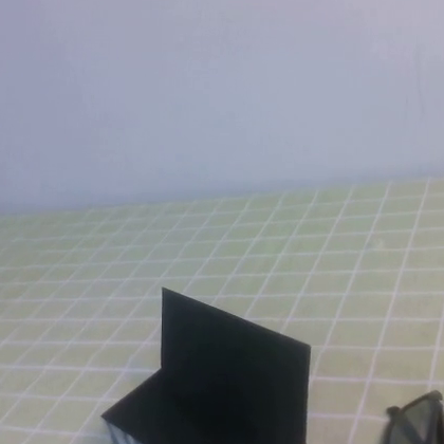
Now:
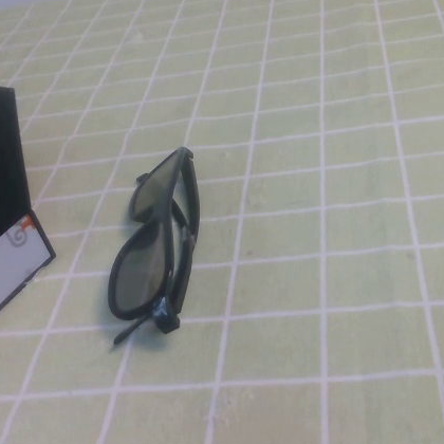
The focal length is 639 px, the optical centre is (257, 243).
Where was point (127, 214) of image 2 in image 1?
out of view
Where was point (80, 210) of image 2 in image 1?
[336, 433]
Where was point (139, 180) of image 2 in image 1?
[389, 412]
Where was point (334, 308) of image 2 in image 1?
out of view
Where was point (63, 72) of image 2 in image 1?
[313, 273]
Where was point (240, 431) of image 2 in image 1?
out of view
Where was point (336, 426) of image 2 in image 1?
out of view
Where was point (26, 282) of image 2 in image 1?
out of view
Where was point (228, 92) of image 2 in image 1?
out of view
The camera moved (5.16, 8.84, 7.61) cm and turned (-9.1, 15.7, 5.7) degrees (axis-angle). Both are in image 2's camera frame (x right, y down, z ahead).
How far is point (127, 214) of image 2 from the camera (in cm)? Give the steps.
Same point in image 1: out of view, so can't triangulate
Estimated depth ≈ 41.9 cm
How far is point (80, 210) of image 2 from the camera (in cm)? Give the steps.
Same point in image 1: (336, 433)
Lens distortion: small
Without the rotation = (336, 433) rotated by (9.1, -15.7, -5.7) degrees = (173, 327)
Disparity in y = 327 - 210 = 117 px
Pixels from centre = 327 - 243 = 84 px
Depth = (focal length × move down - pixels from centre × move ahead) / disparity = (639 × 8.84 - 84 × 7.61) / 117 = (5648.76 - 639.24) / 117 = 5009.52 / 117 = 42.8 cm
